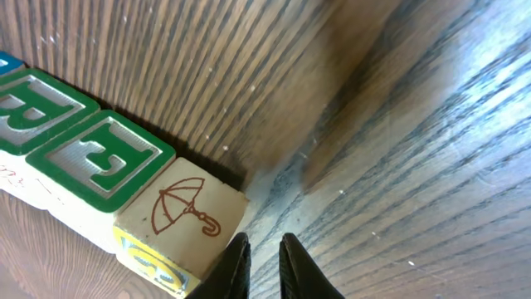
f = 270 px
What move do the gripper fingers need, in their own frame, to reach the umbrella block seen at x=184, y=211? left by 2.5 cm, then up by 1.7 cm, then back by 0.3 cm
